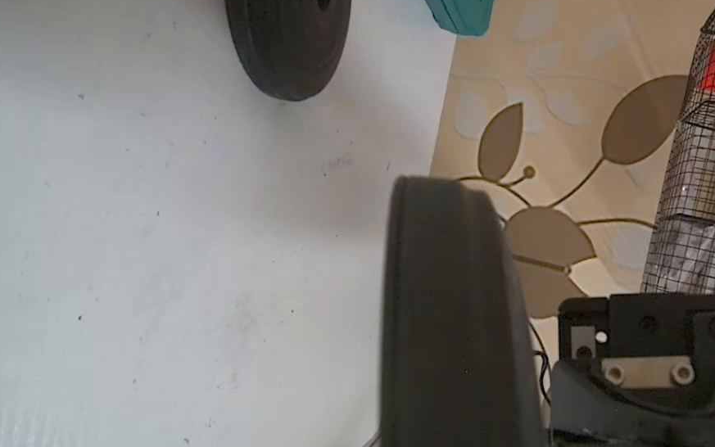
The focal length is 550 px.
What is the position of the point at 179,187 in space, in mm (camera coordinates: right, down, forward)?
(-78, -14, 285)

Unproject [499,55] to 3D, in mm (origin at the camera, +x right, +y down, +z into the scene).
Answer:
(206, -221, 776)

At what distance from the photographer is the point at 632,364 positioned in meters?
0.19

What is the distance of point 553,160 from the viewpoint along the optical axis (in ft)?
2.45

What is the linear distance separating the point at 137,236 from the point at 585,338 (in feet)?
0.64

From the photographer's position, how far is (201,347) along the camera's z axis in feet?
1.06

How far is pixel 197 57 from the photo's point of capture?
280mm

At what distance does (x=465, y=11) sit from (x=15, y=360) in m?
0.45

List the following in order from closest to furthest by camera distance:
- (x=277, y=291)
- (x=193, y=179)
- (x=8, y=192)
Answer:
(x=8, y=192)
(x=193, y=179)
(x=277, y=291)

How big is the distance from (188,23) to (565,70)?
60.7 centimetres

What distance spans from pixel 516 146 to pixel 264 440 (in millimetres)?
521

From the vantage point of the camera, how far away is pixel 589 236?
0.72m

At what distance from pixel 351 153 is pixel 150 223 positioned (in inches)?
8.62

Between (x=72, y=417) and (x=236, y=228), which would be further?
(x=236, y=228)

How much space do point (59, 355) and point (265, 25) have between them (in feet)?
0.55

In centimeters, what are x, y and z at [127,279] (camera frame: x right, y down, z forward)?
(-9.4, 2.4, 26.4)

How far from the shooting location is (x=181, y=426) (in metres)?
0.32

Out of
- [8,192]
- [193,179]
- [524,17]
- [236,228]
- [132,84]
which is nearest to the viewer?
[8,192]

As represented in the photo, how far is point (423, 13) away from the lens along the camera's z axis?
56.4 cm

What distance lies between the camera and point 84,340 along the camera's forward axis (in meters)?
0.25

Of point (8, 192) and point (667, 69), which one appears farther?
point (667, 69)

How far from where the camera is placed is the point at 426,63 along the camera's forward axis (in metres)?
0.60

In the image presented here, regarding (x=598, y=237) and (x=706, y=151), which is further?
(x=598, y=237)
